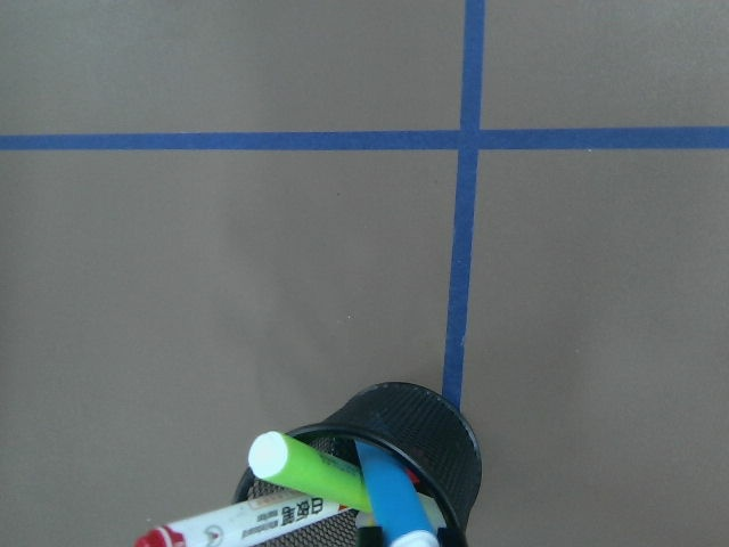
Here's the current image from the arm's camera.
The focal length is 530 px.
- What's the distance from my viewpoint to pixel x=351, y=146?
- ~32.9 centimetres
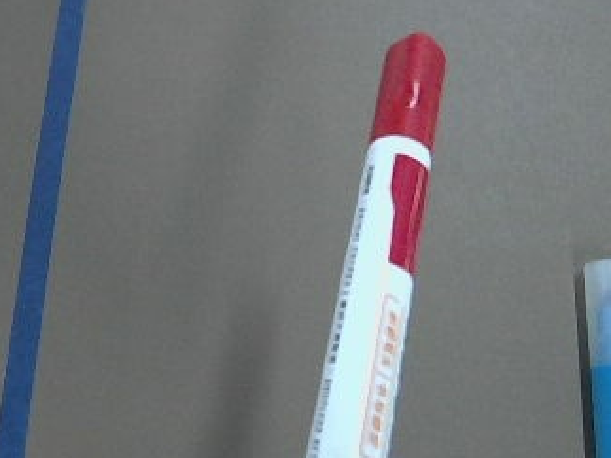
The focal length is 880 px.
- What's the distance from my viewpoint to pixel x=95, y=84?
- ~32.5 centimetres
